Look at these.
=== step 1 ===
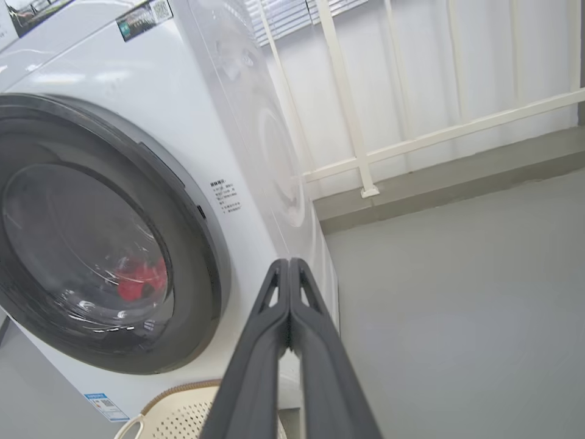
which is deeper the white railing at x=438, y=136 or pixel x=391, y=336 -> Farther: the white railing at x=438, y=136
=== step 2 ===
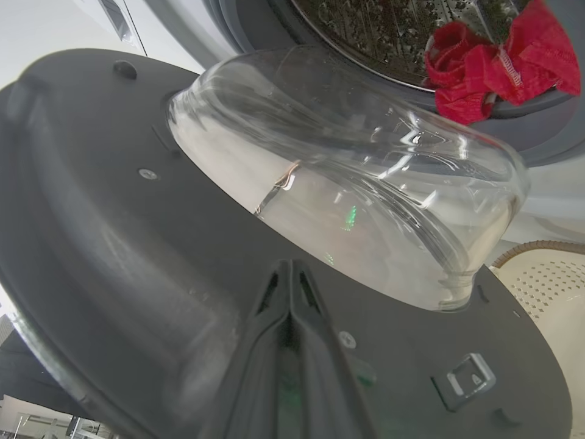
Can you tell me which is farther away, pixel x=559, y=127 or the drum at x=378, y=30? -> The drum at x=378, y=30 is more distant.
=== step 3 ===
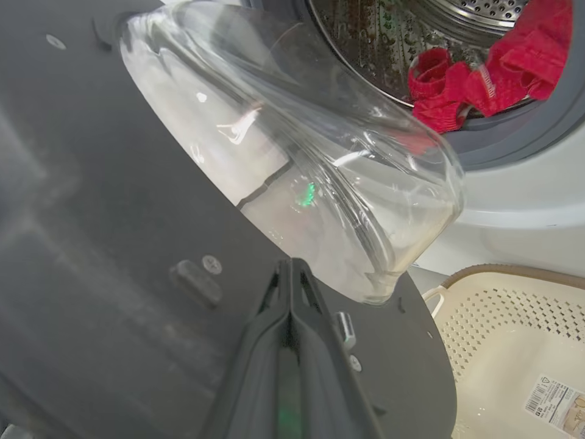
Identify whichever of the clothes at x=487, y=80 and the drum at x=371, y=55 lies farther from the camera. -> Probably the drum.
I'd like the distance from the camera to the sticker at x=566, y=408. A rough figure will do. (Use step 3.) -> I'd estimate 377 mm.
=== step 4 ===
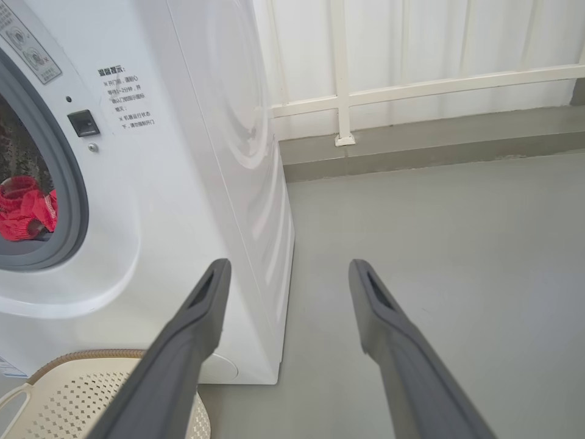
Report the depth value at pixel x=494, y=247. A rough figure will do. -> Maybe 684 mm.
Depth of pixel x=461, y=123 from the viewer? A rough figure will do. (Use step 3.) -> Maybe 360 mm.
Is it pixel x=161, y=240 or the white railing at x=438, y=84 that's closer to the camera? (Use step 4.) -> Pixel x=161, y=240 sits closer.
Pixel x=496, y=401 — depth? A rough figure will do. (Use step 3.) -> 434 mm.
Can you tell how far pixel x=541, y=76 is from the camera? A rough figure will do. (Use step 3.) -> 255 mm.
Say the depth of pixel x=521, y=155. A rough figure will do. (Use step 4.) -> Maybe 978 mm.
